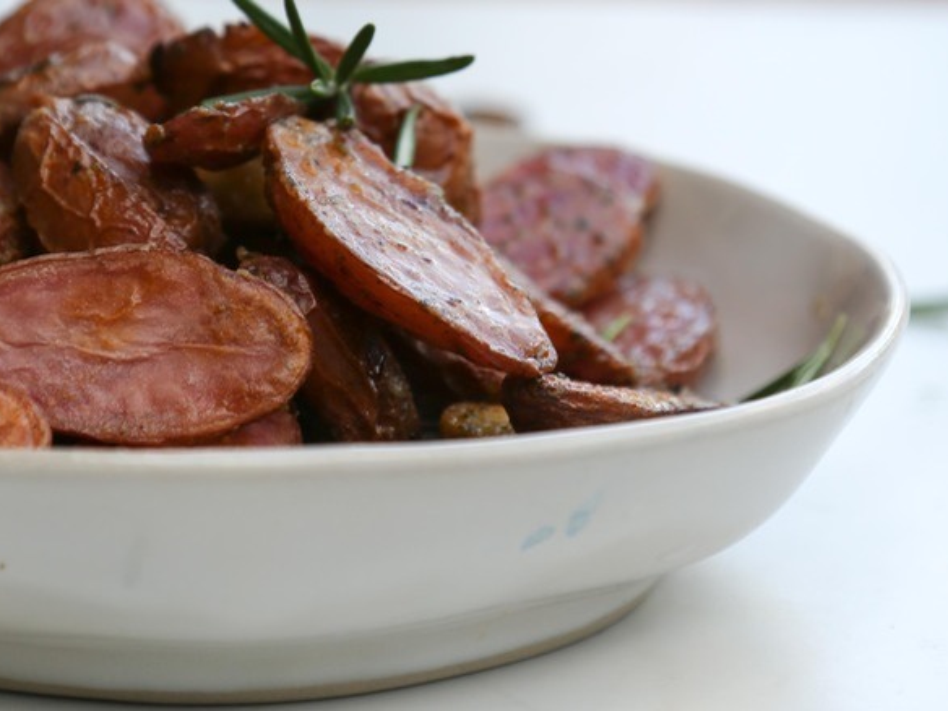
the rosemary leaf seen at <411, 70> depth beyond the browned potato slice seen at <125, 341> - 4.8 centimeters.
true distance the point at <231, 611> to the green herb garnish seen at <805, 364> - 12.1 centimeters.
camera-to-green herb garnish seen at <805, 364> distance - 38.4 centimeters.
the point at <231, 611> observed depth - 29.8 centimeters.
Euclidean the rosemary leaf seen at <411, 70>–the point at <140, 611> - 10.5 centimeters.
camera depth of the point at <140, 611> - 29.7 centimeters.
